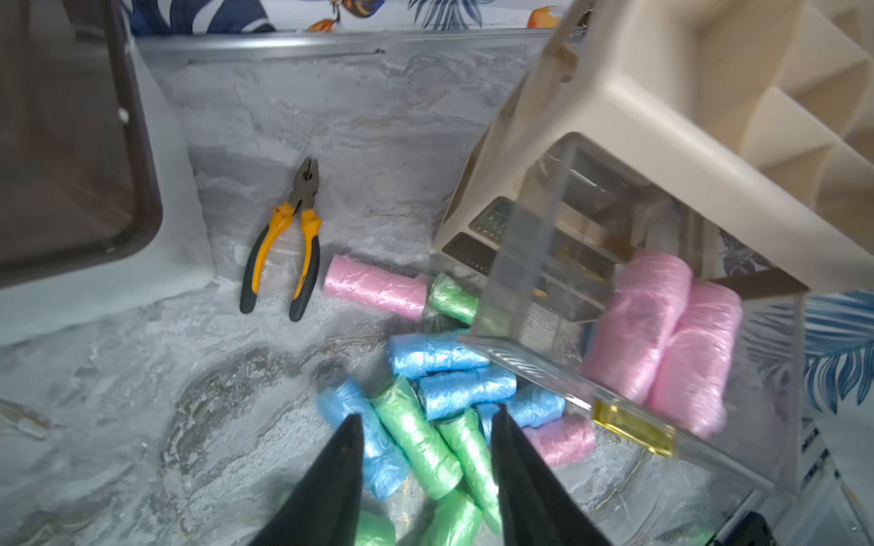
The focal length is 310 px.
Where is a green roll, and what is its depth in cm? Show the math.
Position in the image: (435, 465)
Edges: (386, 389), (451, 490)
Apparent size = √((451 - 386)² + (490 - 389)²) = 120 px
Real size ≈ 10.4 cm
Distance from the camera = focal length × real size / apparent size = 310 × 10.4 / 120 = 26.9 cm
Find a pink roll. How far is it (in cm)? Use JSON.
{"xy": [638, 319], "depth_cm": 18.9}
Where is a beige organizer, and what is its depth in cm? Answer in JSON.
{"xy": [724, 93], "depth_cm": 18.3}
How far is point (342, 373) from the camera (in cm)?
30.4
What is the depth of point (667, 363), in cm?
19.0
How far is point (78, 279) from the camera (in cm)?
16.3
